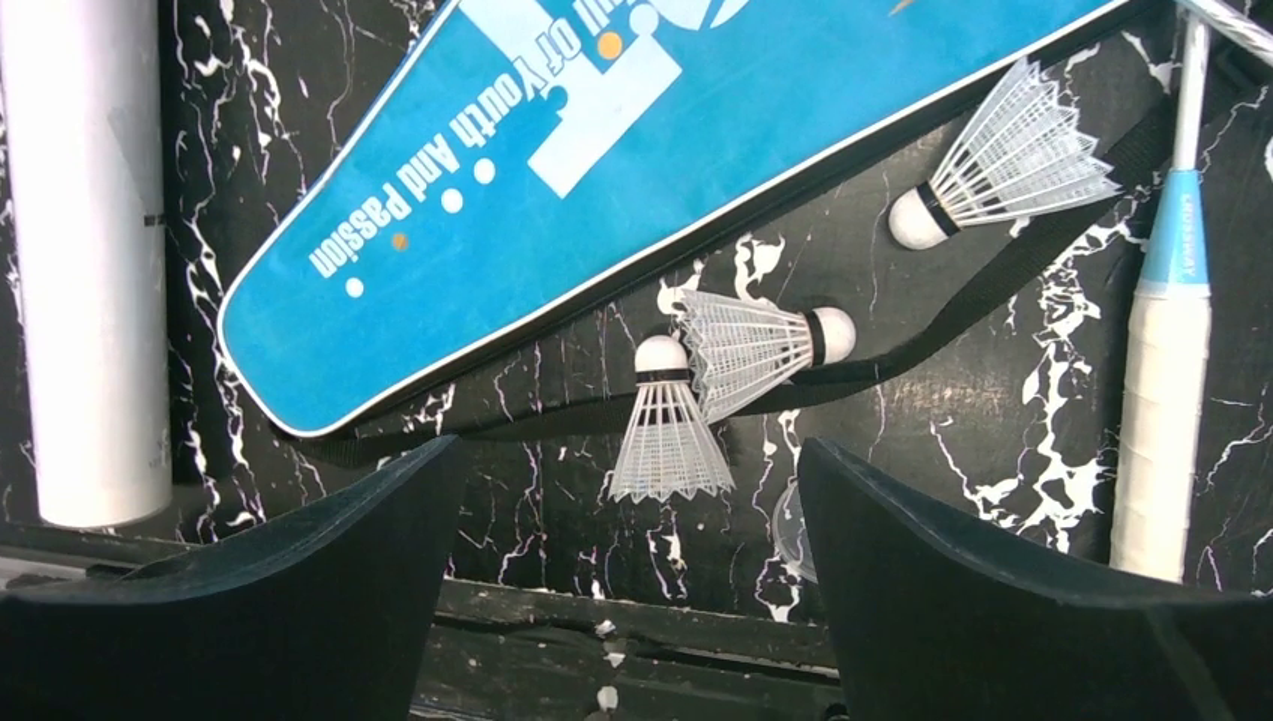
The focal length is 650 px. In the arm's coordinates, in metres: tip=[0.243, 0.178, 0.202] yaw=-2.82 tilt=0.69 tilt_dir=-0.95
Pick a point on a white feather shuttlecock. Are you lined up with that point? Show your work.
White feather shuttlecock: at (670, 464)
Spot straight below the gripper: (709, 350)
Offset right in the image: about -0.019 m
Offset up in the image: about -0.056 m
Image right, in the arm's axes = (cos(yaw), sin(yaw)) = (cos(-2.82), sin(-2.82)) = (-0.949, -0.316)
Image up, in the arm's axes = (-sin(yaw), cos(yaw)) = (0.316, -0.949)
Move = offset right * image right + offset up * image up = -0.019 * (-0.949, -0.316) + (-0.056) * (0.316, -0.949) = (0.000, 0.059) m
Goal = tip + move = (0.243, 0.178) + (0.000, 0.059) = (0.243, 0.237) m
Length of the move = sqrt(0.000^2 + 0.059^2) = 0.059 m
Lined up (within 0.02 m)? 0.059 >= 0.02, so no
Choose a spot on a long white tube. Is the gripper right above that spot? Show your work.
Long white tube: at (77, 44)
Spot straight below the gripper: (709, 350)
Offset right in the image: about -0.319 m
Offset up in the image: about 0.141 m
Image right, in the arm's axes = (cos(yaw), sin(yaw)) = (cos(-2.82), sin(-2.82)) = (-0.949, -0.316)
Image up, in the arm's axes = (-sin(yaw), cos(yaw)) = (0.316, -0.949)
Move = offset right * image right + offset up * image up = -0.319 * (-0.949, -0.316) + 0.141 * (0.316, -0.949) = (0.347, -0.033) m
Goal = tip + move = (0.243, 0.178) + (0.347, -0.033) = (0.590, 0.145) m
Length of the move = sqrt(0.347^2 + (-0.033)^2) = 0.349 m
Lined up (within 0.02 m)? 0.349 >= 0.02, so no
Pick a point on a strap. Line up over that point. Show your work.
Strap: at (824, 383)
Spot straight below the gripper: (709, 350)
Offset right in the image: about 0.050 m
Offset up in the image: about -0.025 m
Image right, in the arm's axes = (cos(yaw), sin(yaw)) = (cos(-2.82), sin(-2.82)) = (-0.949, -0.316)
Image up, in the arm's axes = (-sin(yaw), cos(yaw)) = (0.316, -0.949)
Move = offset right * image right + offset up * image up = 0.050 * (-0.949, -0.316) + (-0.025) * (0.316, -0.949) = (-0.055, 0.008) m
Goal = tip + move = (0.243, 0.178) + (-0.055, 0.008) = (0.188, 0.186) m
Length of the move = sqrt((-0.055)^2 + 0.008^2) = 0.056 m
Lined up before the move (within 0.02 m)? 0.056 >= 0.02, so no
